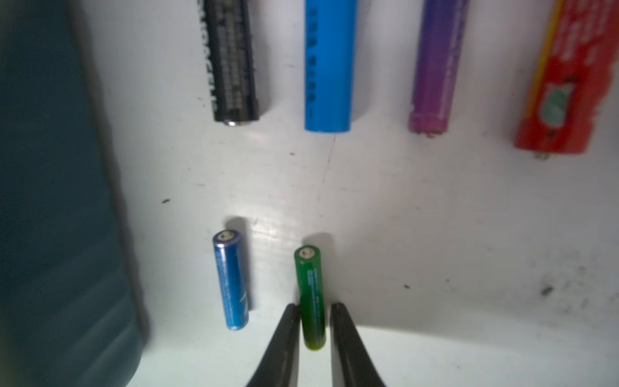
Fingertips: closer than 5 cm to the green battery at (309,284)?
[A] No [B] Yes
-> B
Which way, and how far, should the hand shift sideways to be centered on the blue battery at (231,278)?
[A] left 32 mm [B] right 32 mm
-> A
